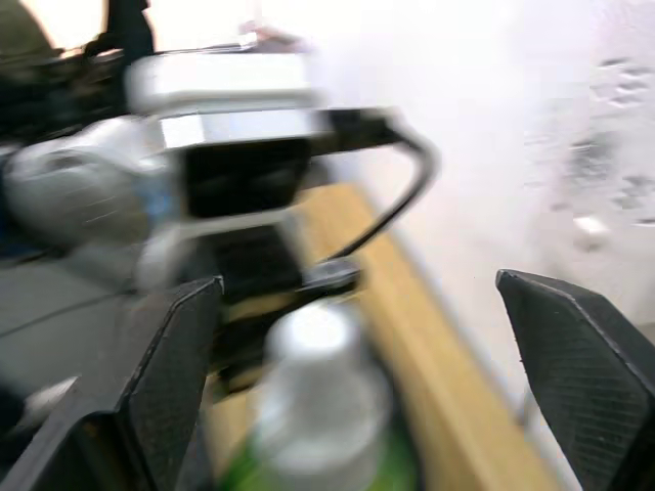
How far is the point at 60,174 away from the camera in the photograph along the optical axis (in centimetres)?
22.0

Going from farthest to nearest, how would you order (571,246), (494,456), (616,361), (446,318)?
1. (446,318)
2. (494,456)
3. (571,246)
4. (616,361)

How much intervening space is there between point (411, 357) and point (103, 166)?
31.3cm

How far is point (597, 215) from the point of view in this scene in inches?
8.05

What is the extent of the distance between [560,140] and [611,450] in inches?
8.25

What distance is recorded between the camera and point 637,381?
6.0cm

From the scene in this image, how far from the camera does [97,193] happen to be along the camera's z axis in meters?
0.228

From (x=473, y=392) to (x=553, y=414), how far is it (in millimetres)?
311

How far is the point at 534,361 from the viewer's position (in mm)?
87

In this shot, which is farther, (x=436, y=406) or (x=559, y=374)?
(x=436, y=406)

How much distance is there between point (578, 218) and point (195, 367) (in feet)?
0.714

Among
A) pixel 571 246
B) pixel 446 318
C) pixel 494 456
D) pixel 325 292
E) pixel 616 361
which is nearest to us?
pixel 616 361

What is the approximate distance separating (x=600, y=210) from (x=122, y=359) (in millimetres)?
223

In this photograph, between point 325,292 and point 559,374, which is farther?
point 325,292

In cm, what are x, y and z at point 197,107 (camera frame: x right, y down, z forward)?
(-3.7, -3.8, 11.2)

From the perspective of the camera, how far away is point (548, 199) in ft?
0.808

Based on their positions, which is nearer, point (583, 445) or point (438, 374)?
point (583, 445)

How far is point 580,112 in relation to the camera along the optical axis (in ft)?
0.686

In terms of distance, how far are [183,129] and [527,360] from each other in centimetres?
10.5

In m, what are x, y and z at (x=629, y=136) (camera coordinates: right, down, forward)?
(0.136, -0.049, 0.178)

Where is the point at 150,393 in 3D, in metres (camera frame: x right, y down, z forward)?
(-0.028, 0.024, 0.063)

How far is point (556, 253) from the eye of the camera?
242 millimetres

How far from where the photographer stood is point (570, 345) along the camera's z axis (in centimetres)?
7.4
